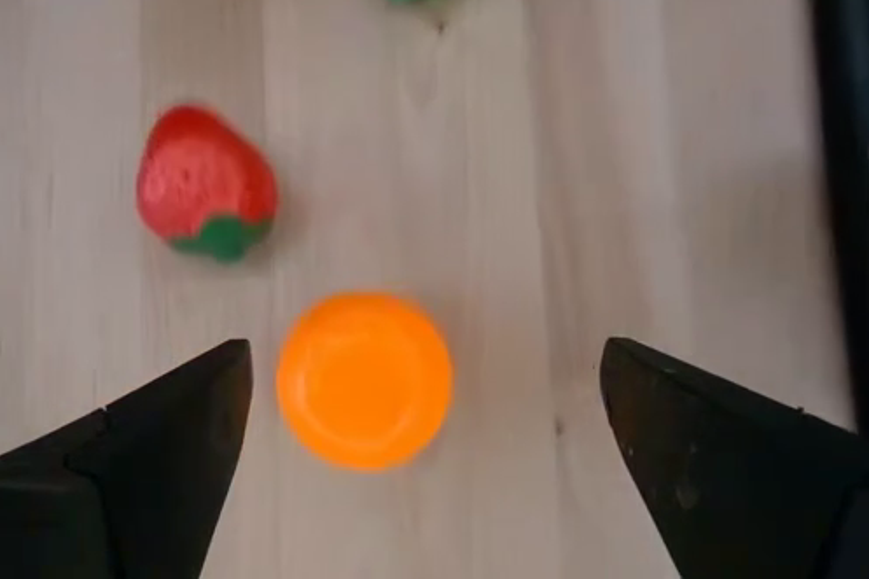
Q: Before grasping the red toy strawberry, what lateral and vertical alignment move is needed? Roughly is fine.
A: Move the gripper 6 centimetres left and 2 centimetres up.
Q: relative position of the orange toy fruit wrt fingertips in gripper coords
Roughly is fine.
A: 1 centimetre left, 2 centimetres down and 4 centimetres forward.
Q: Please estimate how far the red toy strawberry lies ahead of the gripper tips along its pointing axis. Roughly is fine.
A: 6 centimetres forward.
